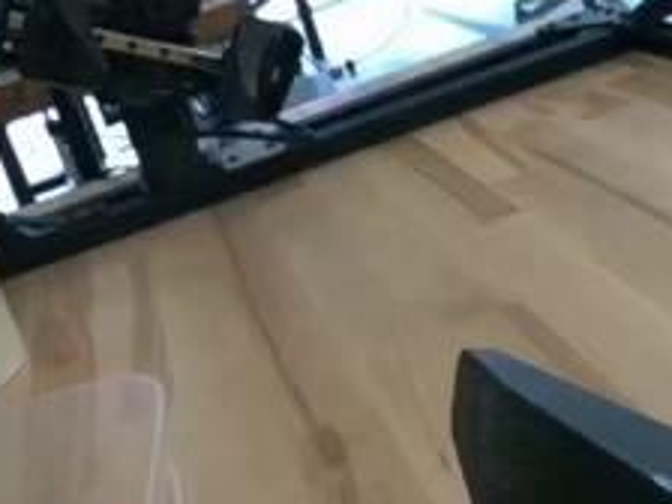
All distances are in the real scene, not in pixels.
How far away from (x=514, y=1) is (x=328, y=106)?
10.137 feet

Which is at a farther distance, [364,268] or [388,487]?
[364,268]

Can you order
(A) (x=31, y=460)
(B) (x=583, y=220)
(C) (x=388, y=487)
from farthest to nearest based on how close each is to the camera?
(B) (x=583, y=220) > (A) (x=31, y=460) > (C) (x=388, y=487)

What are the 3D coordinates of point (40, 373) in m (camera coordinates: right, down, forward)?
(-0.176, 0.073, 0.567)

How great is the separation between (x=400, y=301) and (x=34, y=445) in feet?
0.68

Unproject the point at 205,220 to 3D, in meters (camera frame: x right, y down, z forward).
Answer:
(-0.099, -0.024, 0.733)

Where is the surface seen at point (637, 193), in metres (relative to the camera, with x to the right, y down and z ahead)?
(0.160, -0.032, 0.571)

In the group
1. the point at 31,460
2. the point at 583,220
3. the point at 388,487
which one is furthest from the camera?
the point at 583,220

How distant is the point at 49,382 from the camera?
1.809 feet

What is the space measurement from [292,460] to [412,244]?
20.1 cm

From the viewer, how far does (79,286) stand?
68.1 cm

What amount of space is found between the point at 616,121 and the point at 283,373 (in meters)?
0.31

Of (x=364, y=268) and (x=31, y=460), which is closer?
(x=31, y=460)

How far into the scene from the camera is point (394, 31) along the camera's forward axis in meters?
3.80

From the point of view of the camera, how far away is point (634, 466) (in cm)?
8.3

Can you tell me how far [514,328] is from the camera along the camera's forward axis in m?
0.48

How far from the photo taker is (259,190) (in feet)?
2.48

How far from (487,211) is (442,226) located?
2.7 centimetres

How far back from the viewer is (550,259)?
0.53m

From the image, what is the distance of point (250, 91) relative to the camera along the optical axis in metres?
0.58

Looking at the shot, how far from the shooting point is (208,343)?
0.54 m

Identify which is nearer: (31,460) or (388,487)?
(388,487)

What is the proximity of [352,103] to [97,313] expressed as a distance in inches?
11.84
